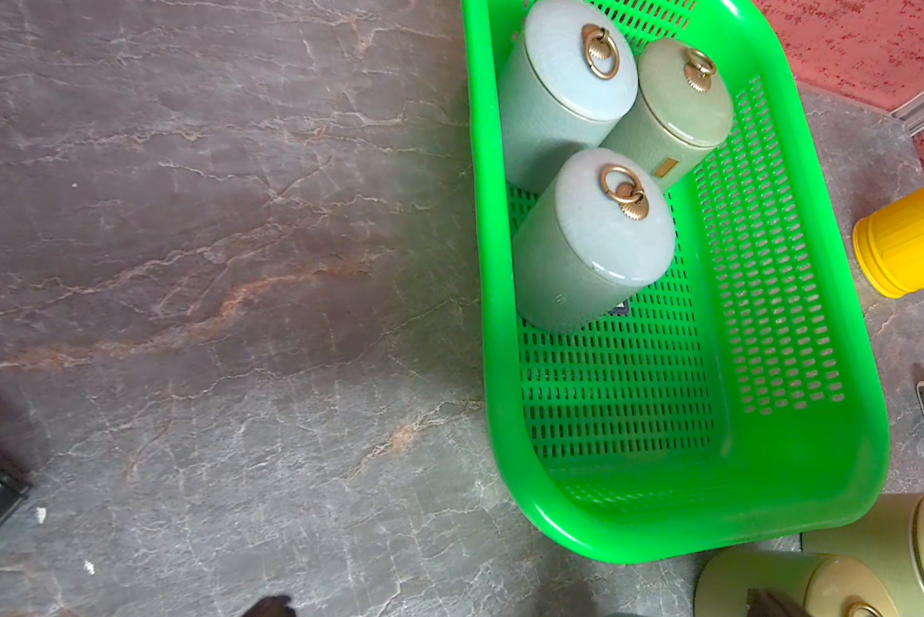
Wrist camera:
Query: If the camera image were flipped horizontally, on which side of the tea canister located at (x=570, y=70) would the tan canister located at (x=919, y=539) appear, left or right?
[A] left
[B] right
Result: [A]
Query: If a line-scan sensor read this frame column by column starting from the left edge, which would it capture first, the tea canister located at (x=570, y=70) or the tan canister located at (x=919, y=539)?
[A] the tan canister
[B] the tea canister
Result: [B]
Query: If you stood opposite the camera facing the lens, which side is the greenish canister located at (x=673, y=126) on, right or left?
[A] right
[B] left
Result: [B]
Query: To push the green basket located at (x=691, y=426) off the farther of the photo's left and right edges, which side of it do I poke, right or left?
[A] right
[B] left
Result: [A]
